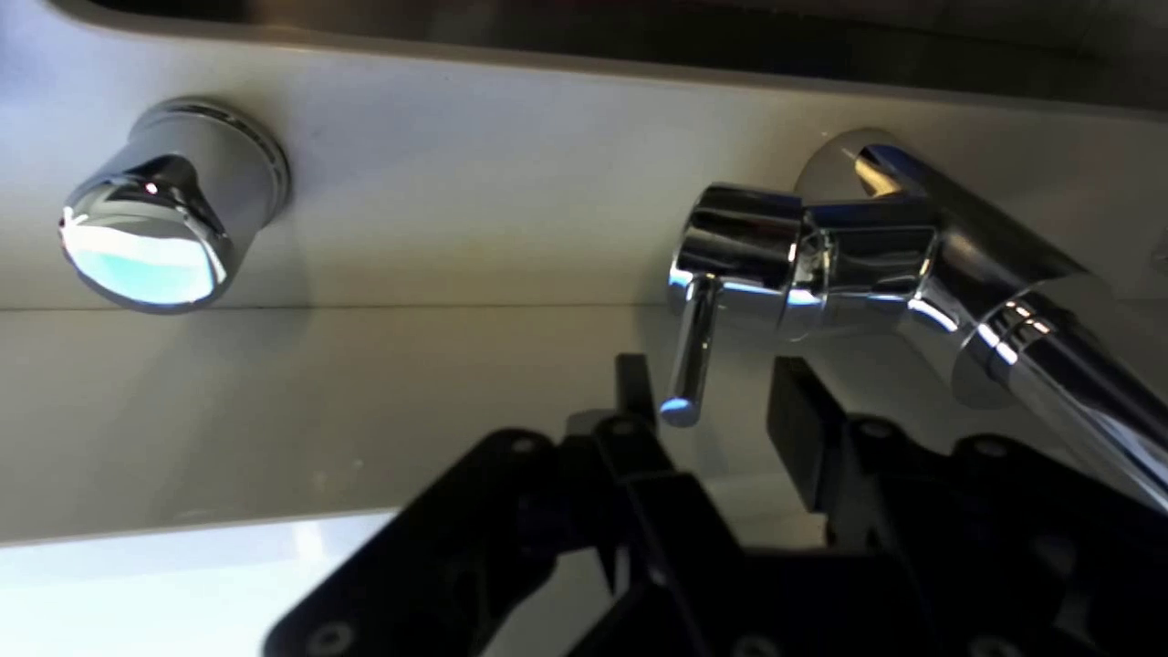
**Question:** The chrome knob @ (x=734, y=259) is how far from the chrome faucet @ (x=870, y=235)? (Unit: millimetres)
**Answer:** 46 millimetres.

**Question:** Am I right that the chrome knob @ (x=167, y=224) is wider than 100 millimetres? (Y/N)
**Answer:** N.

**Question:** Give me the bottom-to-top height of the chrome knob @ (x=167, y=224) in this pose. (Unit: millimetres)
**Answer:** 59 millimetres.

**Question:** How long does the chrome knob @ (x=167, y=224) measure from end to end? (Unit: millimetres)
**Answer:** 70 millimetres.

